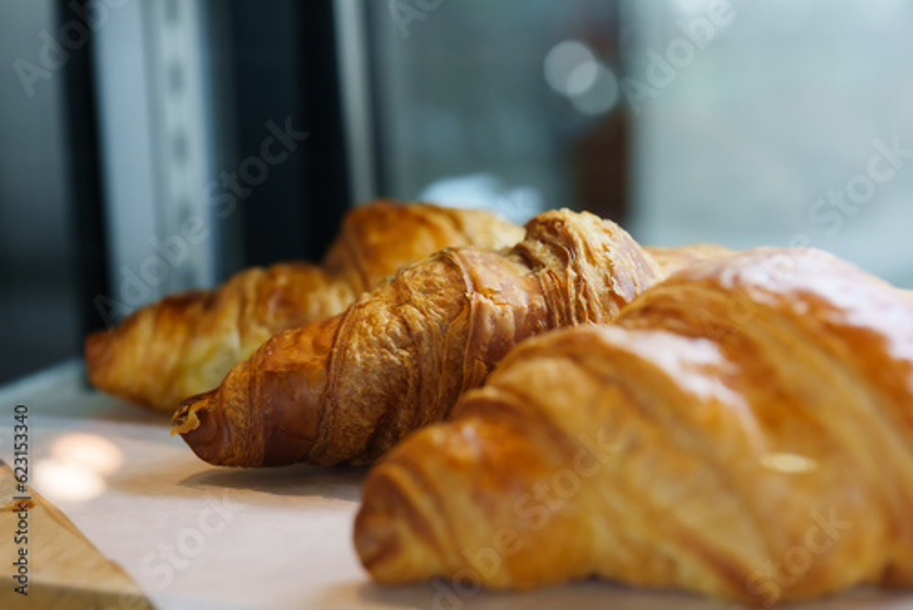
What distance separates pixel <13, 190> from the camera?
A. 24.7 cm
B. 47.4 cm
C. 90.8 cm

B

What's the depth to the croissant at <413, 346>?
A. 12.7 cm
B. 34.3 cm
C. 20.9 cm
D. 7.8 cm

B

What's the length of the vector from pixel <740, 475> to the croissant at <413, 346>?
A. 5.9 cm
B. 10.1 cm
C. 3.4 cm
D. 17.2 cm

B

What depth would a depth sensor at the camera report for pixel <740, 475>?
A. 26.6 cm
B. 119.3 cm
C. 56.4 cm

A

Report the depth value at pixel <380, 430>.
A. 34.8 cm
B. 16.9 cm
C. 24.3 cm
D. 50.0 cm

A

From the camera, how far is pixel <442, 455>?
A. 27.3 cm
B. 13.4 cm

A

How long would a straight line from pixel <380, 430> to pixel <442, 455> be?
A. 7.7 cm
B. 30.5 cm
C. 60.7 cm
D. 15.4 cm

A

